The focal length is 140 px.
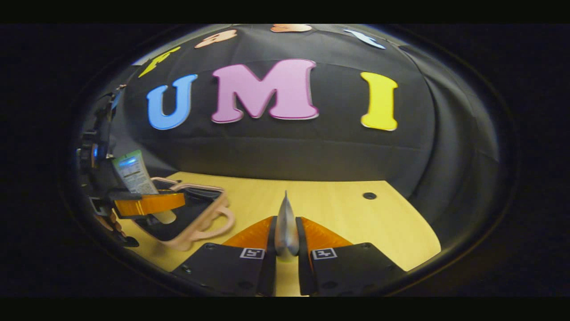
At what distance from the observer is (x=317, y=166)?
52.3 centimetres

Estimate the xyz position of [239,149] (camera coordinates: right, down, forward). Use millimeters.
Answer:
(-178, -96, 501)

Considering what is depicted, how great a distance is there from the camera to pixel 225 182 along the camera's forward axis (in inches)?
21.74

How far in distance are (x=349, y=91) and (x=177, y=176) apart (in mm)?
947

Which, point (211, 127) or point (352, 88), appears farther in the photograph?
point (211, 127)

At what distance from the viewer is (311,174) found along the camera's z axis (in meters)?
0.550

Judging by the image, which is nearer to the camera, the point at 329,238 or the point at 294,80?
the point at 329,238

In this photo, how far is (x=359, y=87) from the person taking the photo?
318 mm

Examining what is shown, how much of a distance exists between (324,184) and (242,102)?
0.476m

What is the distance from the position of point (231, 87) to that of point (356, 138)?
0.499 m

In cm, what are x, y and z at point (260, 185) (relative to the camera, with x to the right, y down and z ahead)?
(-10.1, 6.6, 54.0)

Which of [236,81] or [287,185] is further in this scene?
[287,185]

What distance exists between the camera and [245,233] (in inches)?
3.78

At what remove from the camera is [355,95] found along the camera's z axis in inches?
13.44

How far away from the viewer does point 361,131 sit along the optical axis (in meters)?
0.420

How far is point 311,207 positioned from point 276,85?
1.487 ft

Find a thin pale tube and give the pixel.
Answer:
[285,224]

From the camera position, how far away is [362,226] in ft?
0.991

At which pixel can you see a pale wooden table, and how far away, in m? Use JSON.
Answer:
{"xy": [338, 209], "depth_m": 0.387}
